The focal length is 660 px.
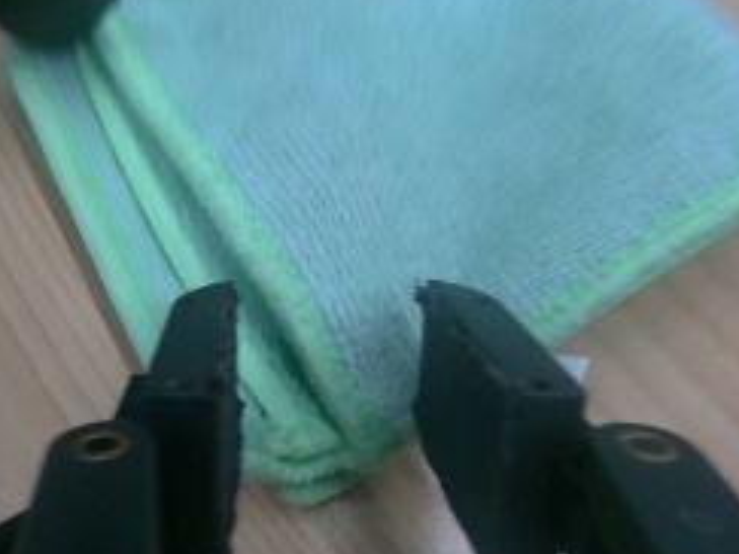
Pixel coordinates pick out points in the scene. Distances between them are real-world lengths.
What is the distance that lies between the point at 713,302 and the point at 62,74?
152 mm

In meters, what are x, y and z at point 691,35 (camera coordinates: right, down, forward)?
(0.065, -0.049, 0.146)

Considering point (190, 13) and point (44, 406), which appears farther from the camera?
point (190, 13)

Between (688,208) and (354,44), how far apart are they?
3.07 inches

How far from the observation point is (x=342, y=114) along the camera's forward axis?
141 mm

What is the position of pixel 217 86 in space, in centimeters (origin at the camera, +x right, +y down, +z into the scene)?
(-3.3, -4.2, 14.2)

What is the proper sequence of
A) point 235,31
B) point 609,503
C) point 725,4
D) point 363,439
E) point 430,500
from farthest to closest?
point 725,4
point 235,31
point 430,500
point 363,439
point 609,503

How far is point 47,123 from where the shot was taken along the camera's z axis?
142 mm

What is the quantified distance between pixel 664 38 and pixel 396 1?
0.058 metres

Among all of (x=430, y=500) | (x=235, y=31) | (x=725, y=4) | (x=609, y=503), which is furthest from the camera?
(x=725, y=4)

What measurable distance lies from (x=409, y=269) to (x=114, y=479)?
0.069m

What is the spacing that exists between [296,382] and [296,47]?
3.31 inches

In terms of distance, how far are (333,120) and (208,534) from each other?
0.092 m

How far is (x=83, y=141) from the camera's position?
139mm

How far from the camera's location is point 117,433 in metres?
0.067

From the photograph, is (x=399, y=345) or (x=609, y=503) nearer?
(x=609, y=503)

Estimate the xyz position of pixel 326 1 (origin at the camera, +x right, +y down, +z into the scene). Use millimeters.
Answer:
(-11, -66, 161)

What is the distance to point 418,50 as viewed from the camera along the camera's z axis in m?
0.154

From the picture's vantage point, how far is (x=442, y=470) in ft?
0.295

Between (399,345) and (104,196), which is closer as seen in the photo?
(399,345)

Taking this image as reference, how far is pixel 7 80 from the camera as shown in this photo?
0.157 m

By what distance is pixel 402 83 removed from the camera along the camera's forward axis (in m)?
0.148

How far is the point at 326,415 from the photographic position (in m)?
0.101
